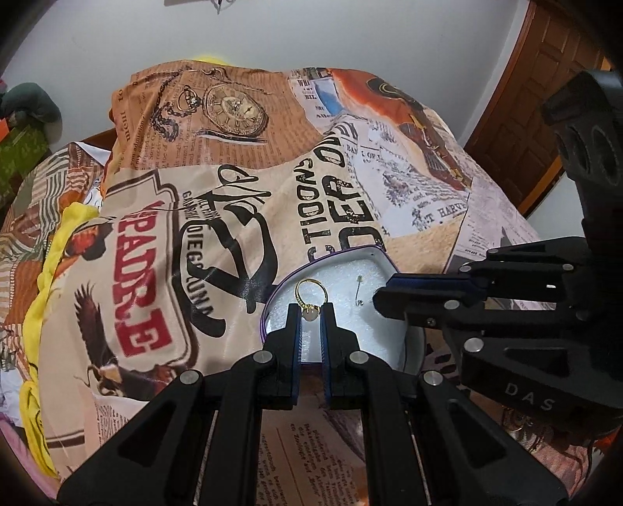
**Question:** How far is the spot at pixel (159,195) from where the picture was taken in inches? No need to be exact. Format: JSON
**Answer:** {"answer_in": 11}

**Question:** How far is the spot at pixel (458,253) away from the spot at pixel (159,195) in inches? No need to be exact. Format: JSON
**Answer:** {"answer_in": 14}

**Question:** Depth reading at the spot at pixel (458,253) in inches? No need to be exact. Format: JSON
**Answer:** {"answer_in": 7}

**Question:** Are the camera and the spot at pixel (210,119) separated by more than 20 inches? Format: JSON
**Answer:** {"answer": false}

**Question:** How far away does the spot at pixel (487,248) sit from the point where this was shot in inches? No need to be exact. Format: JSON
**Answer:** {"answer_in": 7}

